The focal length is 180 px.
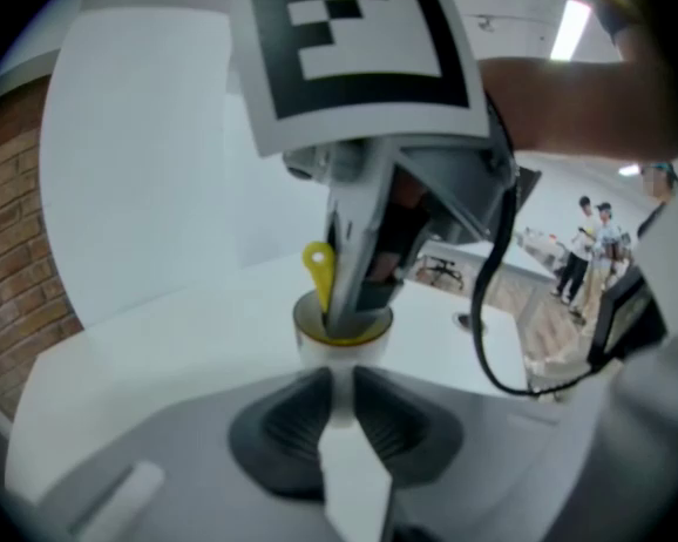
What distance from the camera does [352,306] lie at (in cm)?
10.7

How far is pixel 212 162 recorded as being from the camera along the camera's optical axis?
1.017 ft

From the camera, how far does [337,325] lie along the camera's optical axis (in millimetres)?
115

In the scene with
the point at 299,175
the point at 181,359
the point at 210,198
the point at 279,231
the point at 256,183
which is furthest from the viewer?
the point at 279,231

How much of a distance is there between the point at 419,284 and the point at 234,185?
1.876 feet

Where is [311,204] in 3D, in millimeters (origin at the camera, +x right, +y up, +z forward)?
(-115, 278, 715)

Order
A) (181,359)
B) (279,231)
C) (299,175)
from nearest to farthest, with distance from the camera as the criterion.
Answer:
(299,175) → (181,359) → (279,231)

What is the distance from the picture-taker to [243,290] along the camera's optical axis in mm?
332

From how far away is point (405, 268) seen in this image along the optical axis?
0.101m

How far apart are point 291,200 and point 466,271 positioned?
2831mm

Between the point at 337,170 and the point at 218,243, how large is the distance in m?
0.414

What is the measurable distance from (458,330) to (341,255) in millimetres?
231

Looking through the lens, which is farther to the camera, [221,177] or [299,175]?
[221,177]

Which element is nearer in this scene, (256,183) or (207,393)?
(207,393)

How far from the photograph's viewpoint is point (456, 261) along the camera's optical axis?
2.439 ft

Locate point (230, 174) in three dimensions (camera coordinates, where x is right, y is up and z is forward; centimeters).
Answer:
(-31.9, 29.0, 44.4)

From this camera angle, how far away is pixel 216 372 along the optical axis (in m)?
0.159

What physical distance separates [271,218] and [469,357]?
63.6 cm

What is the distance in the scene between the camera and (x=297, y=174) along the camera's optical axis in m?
0.110

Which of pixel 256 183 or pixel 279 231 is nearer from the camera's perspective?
pixel 256 183

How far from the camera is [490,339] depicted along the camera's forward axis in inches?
7.90

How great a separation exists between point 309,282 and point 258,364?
21.1 cm

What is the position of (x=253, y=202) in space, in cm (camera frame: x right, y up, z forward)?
(-27.1, 22.2, 52.0)
